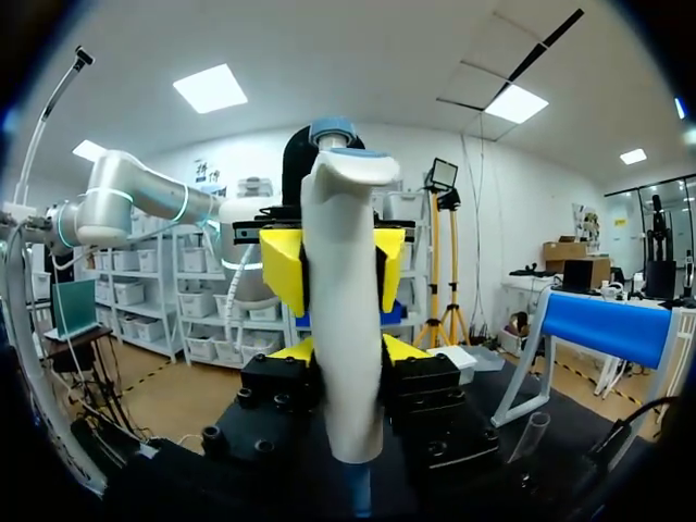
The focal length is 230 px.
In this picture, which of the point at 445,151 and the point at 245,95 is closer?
the point at 245,95

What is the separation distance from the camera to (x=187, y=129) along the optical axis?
190.1cm

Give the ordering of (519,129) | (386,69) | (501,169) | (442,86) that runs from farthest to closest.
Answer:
(501,169), (519,129), (442,86), (386,69)

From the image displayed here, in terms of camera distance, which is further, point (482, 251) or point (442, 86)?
point (482, 251)

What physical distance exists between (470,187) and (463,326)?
1.608m

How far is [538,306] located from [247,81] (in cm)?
233.9

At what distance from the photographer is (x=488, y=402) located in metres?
0.370

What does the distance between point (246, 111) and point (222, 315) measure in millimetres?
2065

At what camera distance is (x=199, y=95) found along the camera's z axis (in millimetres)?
1373

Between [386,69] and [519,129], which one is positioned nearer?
[386,69]

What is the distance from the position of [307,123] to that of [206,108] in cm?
118.5

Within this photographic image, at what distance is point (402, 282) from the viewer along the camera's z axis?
2.353m

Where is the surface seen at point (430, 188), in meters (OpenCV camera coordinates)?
(0.608, -0.521, 1.687)

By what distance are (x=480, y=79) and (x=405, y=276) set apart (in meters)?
1.952

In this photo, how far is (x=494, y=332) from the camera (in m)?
2.402

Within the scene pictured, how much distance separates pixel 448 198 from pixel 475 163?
1058 mm

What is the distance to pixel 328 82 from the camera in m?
1.620

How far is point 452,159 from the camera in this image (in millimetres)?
2422

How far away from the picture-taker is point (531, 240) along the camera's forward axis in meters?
2.466

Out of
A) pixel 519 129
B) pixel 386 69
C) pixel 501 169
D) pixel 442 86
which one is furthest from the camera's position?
pixel 501 169

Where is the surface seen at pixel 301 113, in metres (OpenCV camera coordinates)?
(-0.551, -1.522, 2.099)

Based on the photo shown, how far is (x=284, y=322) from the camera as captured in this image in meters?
1.786

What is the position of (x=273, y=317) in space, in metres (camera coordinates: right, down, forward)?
(-0.693, 0.543, 1.870)
